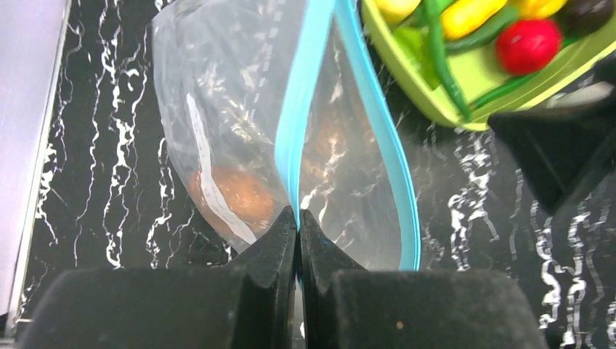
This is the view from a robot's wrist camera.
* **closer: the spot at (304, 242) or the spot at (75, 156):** the spot at (304, 242)
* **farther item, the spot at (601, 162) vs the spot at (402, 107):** the spot at (402, 107)
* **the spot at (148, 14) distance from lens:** 44 cm
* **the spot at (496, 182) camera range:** 46 cm
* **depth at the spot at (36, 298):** 40 cm
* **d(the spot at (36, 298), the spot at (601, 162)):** 58 cm
